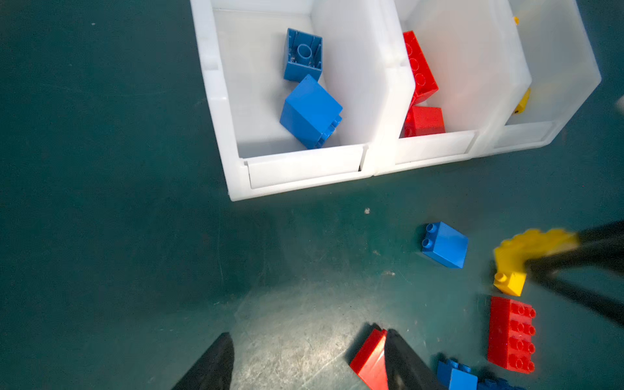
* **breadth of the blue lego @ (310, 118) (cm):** 4.4
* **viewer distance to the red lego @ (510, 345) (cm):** 21.9
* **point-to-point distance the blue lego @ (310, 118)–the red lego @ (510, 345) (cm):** 28.5
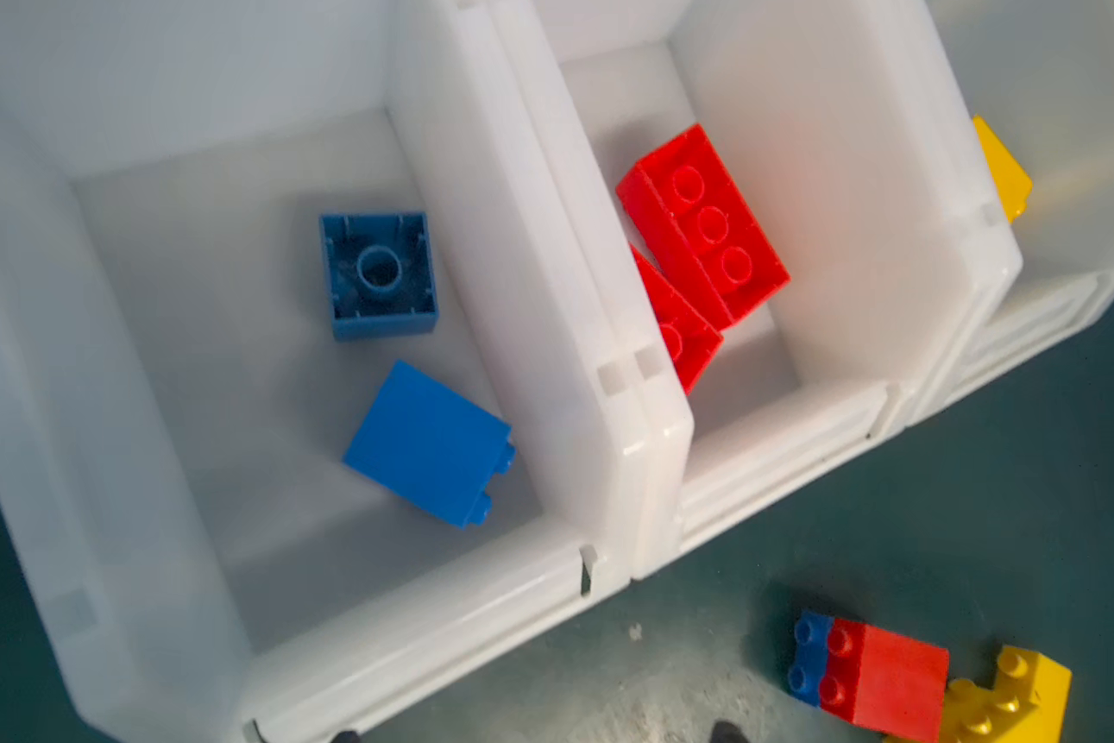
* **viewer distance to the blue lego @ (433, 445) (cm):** 16.5
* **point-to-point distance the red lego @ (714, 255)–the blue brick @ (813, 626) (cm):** 13.6
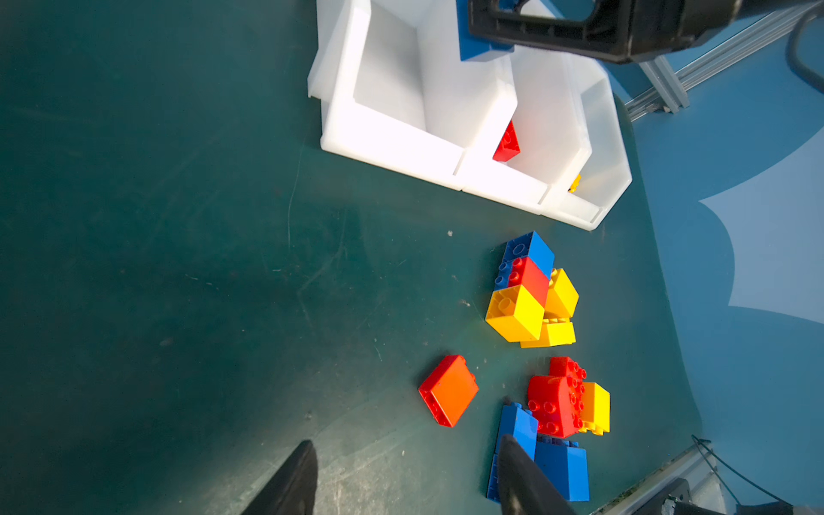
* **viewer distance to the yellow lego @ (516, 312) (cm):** 23.9
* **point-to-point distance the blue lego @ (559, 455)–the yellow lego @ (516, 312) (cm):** 12.6
